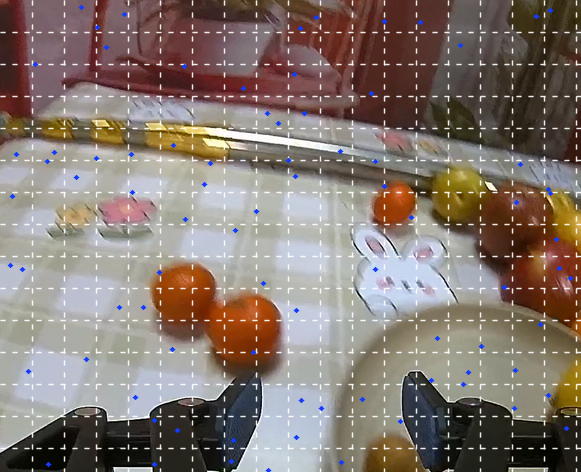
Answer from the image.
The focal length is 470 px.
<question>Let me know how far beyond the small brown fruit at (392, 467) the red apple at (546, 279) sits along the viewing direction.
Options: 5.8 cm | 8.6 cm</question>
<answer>8.6 cm</answer>
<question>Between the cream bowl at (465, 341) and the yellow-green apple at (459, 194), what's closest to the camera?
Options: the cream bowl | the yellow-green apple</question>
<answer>the cream bowl</answer>
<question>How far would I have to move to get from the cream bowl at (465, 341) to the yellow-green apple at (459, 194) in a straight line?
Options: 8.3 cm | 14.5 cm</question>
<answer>14.5 cm</answer>
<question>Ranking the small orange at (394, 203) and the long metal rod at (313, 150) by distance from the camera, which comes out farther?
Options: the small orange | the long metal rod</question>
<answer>the long metal rod</answer>
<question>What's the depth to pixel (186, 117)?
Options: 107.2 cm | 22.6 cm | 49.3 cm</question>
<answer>49.3 cm</answer>
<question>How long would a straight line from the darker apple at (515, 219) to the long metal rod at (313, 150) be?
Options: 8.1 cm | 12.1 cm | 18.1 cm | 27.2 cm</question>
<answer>18.1 cm</answer>
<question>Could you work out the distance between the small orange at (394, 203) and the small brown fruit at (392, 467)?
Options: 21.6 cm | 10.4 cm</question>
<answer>21.6 cm</answer>
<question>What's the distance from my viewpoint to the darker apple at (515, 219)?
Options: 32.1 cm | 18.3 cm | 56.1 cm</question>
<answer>32.1 cm</answer>
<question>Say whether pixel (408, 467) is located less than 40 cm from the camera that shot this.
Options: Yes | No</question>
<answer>Yes</answer>
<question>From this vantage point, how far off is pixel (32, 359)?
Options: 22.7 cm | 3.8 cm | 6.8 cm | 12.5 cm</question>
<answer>22.7 cm</answer>
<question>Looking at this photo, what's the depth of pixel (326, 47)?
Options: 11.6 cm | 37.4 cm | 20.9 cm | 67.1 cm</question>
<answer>67.1 cm</answer>
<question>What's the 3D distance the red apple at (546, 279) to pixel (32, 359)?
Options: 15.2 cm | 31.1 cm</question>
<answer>31.1 cm</answer>
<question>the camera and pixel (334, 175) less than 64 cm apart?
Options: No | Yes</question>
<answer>Yes</answer>
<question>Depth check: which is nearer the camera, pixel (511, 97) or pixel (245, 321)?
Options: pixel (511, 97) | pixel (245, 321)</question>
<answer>pixel (245, 321)</answer>
